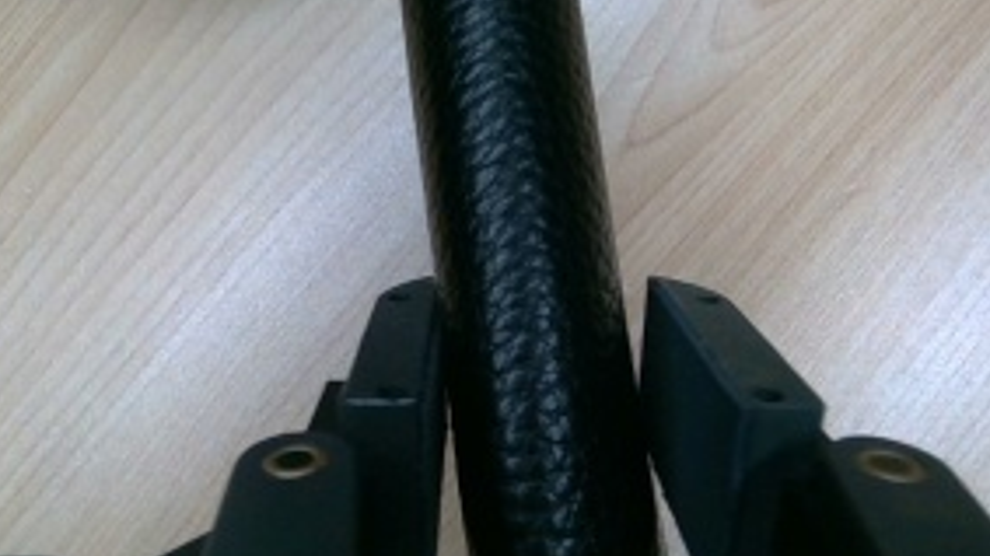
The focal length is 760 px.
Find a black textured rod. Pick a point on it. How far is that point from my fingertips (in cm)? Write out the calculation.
Where the fingertips would meet: pixel (537, 348), depth ≈ 11.4 cm
Black textured rod: pixel (550, 459), depth ≈ 8.8 cm
Forward = object depth - fingertip depth = 8.8 - 11.4 = -2.6 cm
Right of the fingertips ≈ -0.1 cm
Down from the fingertips ≈ 1.1 cm
Distance = √(forward² + right² + down²) = √((-2.6)² + (-0.1)² + 1.1²) = 2.8 cm
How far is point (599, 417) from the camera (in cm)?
9.0
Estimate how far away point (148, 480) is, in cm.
17.4
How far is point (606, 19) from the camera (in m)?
0.181
